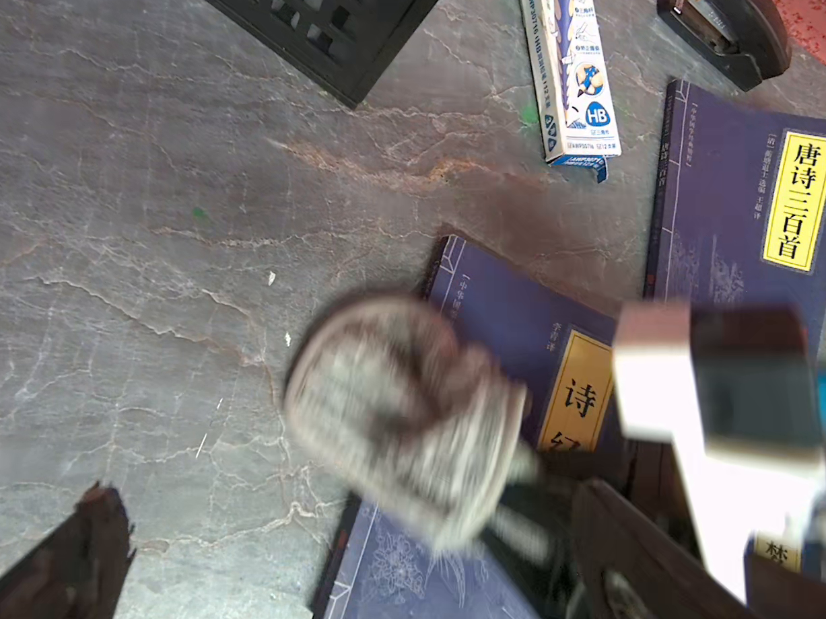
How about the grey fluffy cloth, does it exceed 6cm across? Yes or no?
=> yes
